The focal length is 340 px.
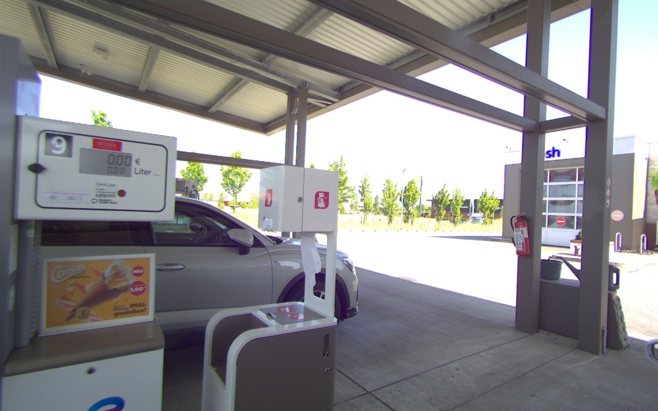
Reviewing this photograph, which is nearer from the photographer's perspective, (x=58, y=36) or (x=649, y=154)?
(x=58, y=36)

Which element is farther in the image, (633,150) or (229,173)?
(229,173)

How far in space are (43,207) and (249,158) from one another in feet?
25.2

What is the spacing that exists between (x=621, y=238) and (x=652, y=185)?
2.82 metres

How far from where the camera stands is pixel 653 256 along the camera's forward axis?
34.8 ft

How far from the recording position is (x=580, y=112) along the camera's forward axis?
363 cm

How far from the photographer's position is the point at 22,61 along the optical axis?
1.38 m

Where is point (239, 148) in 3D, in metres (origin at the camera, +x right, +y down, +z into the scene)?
(-6.29, -3.84, 24.04)

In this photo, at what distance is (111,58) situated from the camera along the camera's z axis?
1322 mm

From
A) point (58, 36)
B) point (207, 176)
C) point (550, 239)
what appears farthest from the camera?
point (207, 176)

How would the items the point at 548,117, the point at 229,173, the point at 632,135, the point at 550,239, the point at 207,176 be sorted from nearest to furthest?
the point at 548,117 < the point at 632,135 < the point at 550,239 < the point at 229,173 < the point at 207,176

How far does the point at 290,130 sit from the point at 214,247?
7.50 metres

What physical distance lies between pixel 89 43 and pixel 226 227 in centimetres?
197

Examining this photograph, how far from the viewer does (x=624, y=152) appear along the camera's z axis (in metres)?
13.5

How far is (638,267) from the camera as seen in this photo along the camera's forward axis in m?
9.24

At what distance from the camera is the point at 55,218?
50.2 inches

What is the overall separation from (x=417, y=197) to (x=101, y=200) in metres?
39.7

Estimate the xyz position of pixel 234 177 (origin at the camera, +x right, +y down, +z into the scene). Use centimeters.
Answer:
(-650, -183, 2336)

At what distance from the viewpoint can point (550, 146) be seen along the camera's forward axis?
51.6 ft

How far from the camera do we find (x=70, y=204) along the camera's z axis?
3.71 feet

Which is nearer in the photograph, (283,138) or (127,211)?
(127,211)

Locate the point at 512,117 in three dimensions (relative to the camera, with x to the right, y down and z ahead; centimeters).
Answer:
(215, -99, 399)

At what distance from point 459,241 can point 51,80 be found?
15529mm
